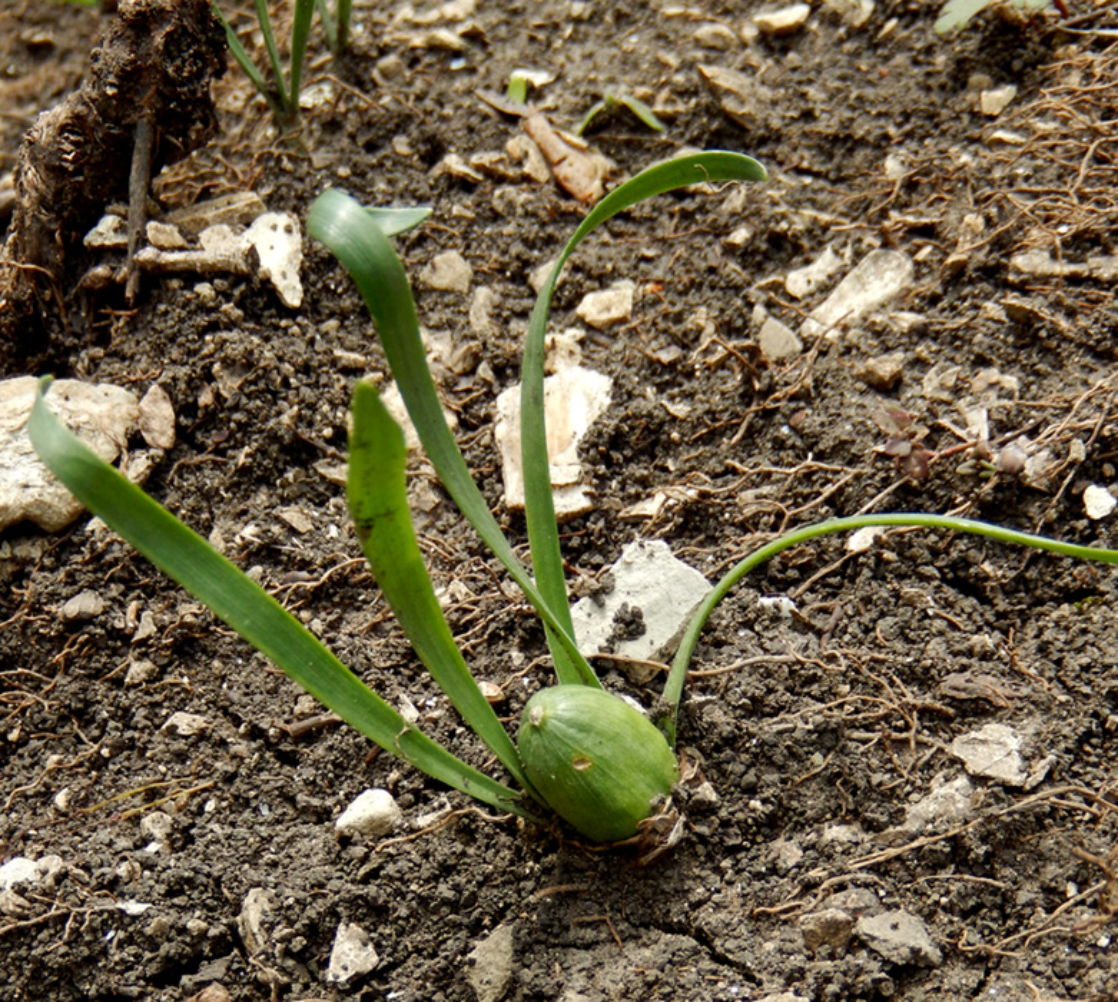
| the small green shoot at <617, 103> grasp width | 0.3 cm |
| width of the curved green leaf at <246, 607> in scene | 0.5 cm |
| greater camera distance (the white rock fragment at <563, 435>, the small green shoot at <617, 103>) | the small green shoot |
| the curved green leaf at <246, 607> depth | 17.2 cm |
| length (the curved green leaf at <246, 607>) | 7.1 cm |
